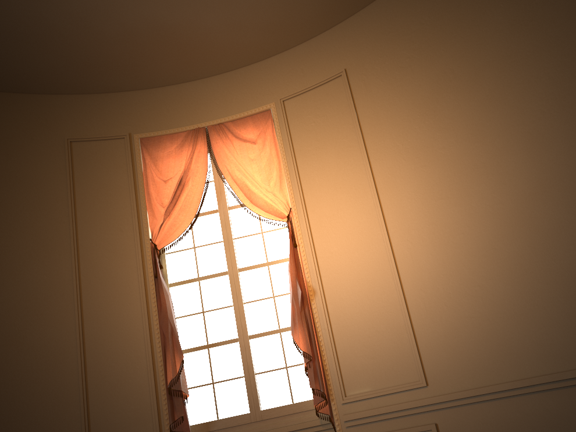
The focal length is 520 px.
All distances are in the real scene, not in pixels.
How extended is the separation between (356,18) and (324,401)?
3374mm

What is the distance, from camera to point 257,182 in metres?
4.80

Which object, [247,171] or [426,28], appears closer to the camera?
[426,28]

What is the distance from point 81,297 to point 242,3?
2818mm

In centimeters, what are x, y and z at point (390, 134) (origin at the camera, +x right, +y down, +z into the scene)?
(86, -68, 432)

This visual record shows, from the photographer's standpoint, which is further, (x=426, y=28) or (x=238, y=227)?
(x=238, y=227)

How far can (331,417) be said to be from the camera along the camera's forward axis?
3987mm

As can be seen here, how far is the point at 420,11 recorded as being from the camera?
431cm

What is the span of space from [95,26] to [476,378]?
4.06m

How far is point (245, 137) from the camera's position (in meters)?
4.95

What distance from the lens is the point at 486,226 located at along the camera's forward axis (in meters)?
3.65

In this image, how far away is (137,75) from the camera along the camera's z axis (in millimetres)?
5053

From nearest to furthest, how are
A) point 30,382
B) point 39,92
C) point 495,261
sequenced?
point 495,261, point 30,382, point 39,92

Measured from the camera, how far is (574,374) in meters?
3.06

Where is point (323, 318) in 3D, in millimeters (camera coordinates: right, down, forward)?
(294, 839, 4200)

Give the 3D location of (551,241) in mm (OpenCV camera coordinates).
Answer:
(1731, 165, 3296)

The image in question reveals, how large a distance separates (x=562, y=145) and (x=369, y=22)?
7.01 ft

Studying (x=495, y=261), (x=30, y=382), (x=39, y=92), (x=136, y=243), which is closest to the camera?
(x=495, y=261)

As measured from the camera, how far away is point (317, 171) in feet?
15.1

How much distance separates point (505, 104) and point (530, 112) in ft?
0.70

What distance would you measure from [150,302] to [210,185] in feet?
4.18

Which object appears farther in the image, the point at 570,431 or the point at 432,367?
the point at 432,367

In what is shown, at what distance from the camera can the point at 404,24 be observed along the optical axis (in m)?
4.41
